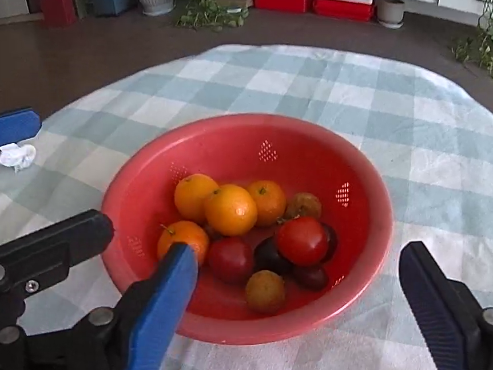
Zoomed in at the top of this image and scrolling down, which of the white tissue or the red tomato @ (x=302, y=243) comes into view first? The white tissue
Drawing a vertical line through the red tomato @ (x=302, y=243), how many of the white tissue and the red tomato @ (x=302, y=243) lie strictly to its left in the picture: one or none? One
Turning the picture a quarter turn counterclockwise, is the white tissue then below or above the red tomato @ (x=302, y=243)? Below
